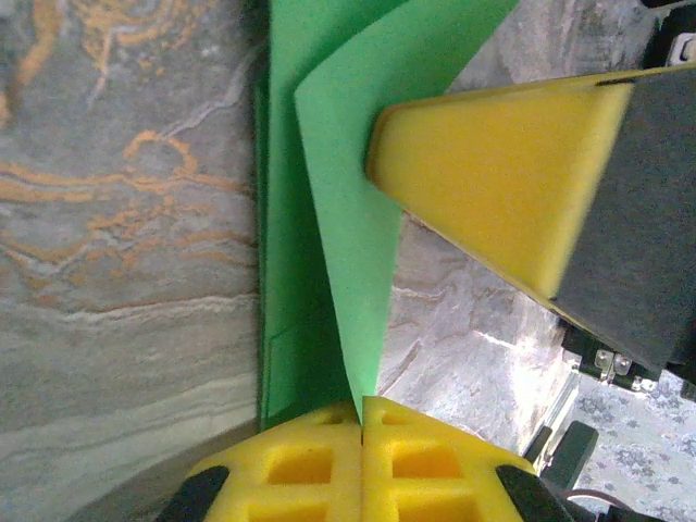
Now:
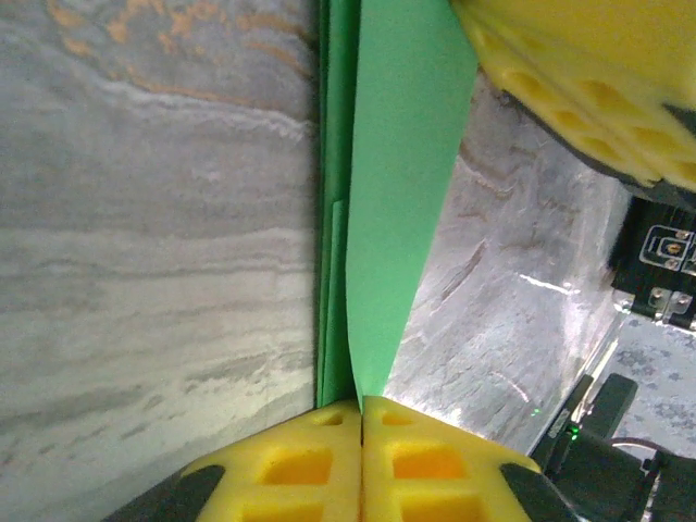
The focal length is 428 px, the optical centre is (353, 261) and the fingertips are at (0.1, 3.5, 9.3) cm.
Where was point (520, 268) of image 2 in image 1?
[459, 352]
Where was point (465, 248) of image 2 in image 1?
[399, 351]
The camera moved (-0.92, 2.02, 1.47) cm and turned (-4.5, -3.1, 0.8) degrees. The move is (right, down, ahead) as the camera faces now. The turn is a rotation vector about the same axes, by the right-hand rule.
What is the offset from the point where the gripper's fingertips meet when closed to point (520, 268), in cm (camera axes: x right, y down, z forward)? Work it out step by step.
In image 1: (459, 352)
Lens distortion: small
With the camera's turn undone = (459, 352) rotated by (4.5, 3.1, -0.8) degrees = (483, 317)
Disparity in y = 317 - 268 = 49 px
Pixels from centre = 317 - 261 = 56 px
Depth = (focal length * move down - pixels from centre * move ahead) / disparity = (428 * 2.02 - 56 * 1.47) / 49 = (864.56 - 82.32) / 49 = 782.24 / 49 = 16.0 cm
Right of the camera = (x - centre x) * depth / focal length = (520 - 353) * 16.0 / 428 = 6.2 cm
Down from the camera = (y - centre y) * depth / focal length = (268 - 261) * 16.0 / 428 = 0.3 cm
From the fingertips = (right, down, depth) - fingertips = (6.2, 0.3, 16.0) - (0.1, 3.5, 9.3) = (6.1, -3.2, 6.7) cm
Between the fingers? no
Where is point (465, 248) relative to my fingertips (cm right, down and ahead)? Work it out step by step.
In image 1: (399, 351)
Lens distortion: small
With the camera's turn undone = (399, 351) rotated by (4.5, 3.1, -0.8) degrees = (423, 316)
Disparity in y = 316 - 248 = 68 px
Pixels from centre = 316 - 261 = 55 px
Depth = (focal length * move down - pixels from centre * move ahead) / disparity = (428 * 2.02 - 55 * 1.47) / 68 = (864.56 - 80.85) / 68 = 783.71 / 68 = 11.5 cm
Right of the camera = (x - centre x) * depth / focal length = (465 - 353) * 11.5 / 428 = 3.0 cm
Down from the camera = (y - centre y) * depth / focal length = (248 - 261) * 11.5 / 428 = -0.3 cm
From the fingertips = (right, down, depth) - fingertips = (3.0, -0.3, 11.5) - (0.1, 3.5, 9.3) = (2.9, -3.8, 2.2) cm
Between the fingers? no
